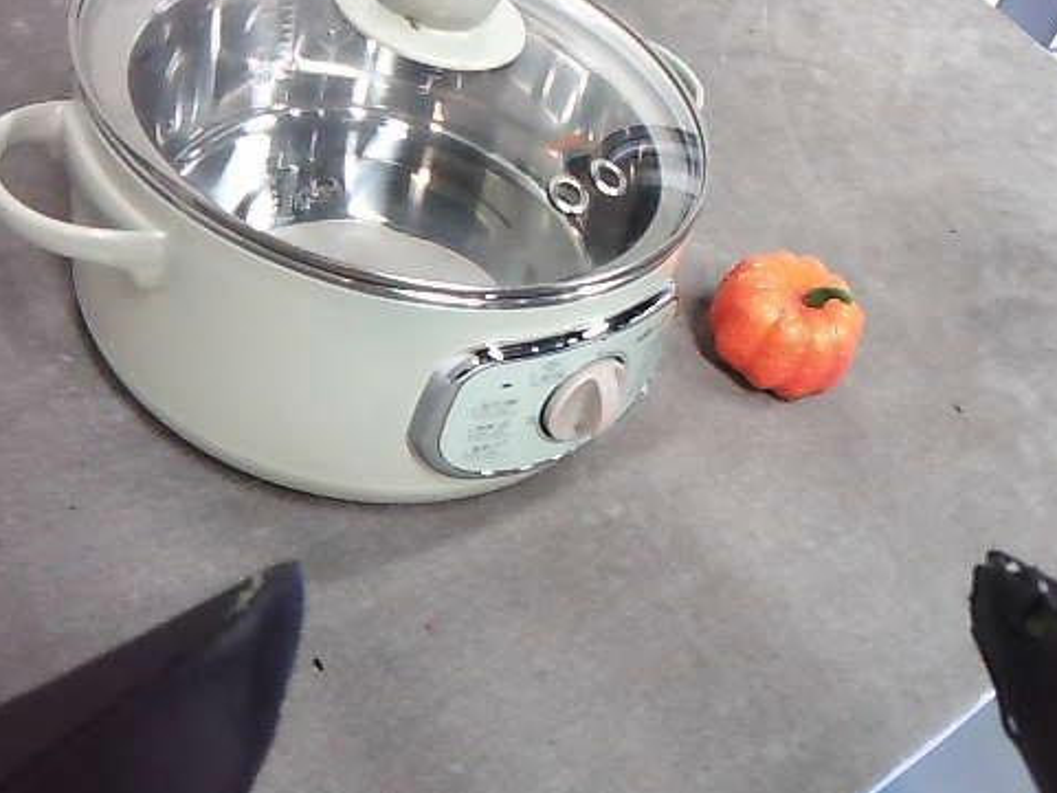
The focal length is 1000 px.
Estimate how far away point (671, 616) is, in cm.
43.4
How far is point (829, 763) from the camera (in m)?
0.41
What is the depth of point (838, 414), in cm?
55.4
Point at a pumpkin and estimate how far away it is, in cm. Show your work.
Location: (785, 324)
Opposite edges: (724, 277), (847, 370)
Size in the image = √((847 − 724)² + (370 − 277)²) = 154 px
True size ≈ 8.2 cm
Distance = focal length × true size / size in the image = 1000 × 8.2 / 154 = 53.2 cm
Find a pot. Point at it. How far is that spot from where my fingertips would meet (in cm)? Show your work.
Where the fingertips would meet: at (641, 589), depth ≈ 13.3 cm
Pot: at (319, 324), depth ≈ 32.4 cm
Ahead = object depth − fingertip depth = 32.4 − 13.3 = 19.1 cm
Right of the fingertips ≈ -10.5 cm
Down from the fingertips ≈ -4.8 cm
Distance = √(ahead² + right² + down²) = √(19.1² + (-10.5)² + (-4.8)²) = 22.3 cm
